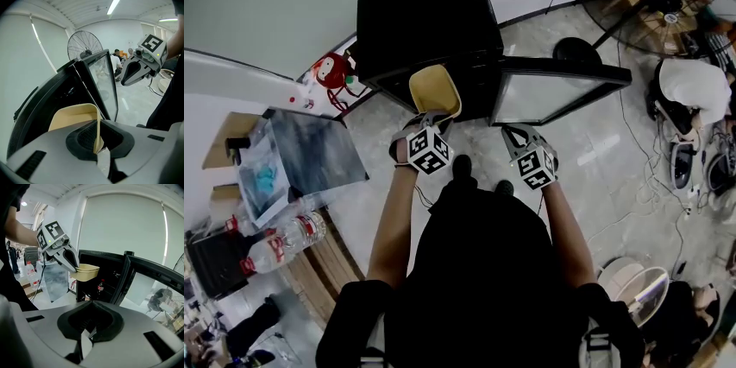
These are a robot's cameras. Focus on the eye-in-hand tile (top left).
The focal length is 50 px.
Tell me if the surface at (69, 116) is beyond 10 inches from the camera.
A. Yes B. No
B.
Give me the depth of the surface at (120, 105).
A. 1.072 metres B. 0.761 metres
A.
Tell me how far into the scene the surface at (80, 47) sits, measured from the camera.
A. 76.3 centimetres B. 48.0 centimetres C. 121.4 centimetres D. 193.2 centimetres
A.
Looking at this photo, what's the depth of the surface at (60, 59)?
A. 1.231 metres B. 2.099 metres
A.
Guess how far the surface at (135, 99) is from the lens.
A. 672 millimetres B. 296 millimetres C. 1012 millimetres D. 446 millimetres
C.
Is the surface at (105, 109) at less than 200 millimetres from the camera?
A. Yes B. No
B.
